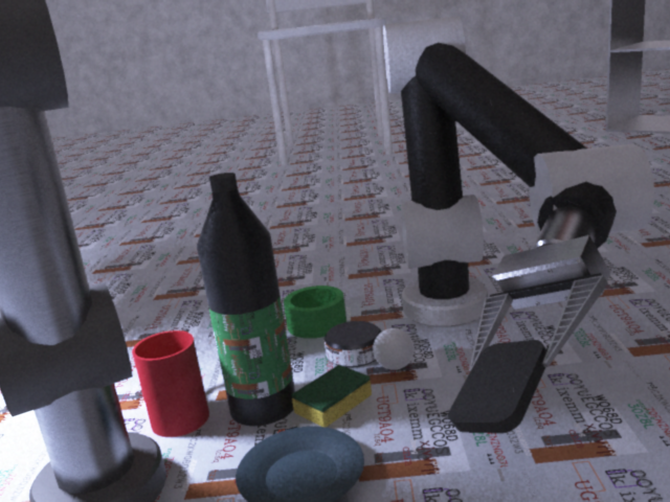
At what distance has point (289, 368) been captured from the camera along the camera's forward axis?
0.805 m

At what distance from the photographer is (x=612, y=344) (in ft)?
2.871

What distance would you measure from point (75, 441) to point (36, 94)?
1.134 feet

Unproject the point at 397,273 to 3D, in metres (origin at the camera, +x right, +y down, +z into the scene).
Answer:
(0.120, 0.043, 1.209)

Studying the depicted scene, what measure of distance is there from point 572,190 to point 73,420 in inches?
22.92

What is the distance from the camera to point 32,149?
51.8cm

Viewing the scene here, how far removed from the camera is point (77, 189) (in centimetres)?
228.7

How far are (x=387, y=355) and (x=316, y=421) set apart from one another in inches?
5.45

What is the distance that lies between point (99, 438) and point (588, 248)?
53.0 centimetres

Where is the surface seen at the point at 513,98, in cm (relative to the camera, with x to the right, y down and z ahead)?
(23.8, -20.2, 83.7)

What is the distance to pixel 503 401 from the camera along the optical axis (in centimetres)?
53.6

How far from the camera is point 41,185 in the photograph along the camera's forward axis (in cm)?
53.3

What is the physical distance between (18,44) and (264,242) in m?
0.340

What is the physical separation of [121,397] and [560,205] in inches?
25.20

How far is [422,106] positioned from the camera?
95.5 centimetres

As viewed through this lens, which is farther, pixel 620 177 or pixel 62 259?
pixel 620 177

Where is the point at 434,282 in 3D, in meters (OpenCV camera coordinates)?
(0.157, 0.050, 0.988)

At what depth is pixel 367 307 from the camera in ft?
3.543

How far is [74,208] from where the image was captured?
2.017 metres
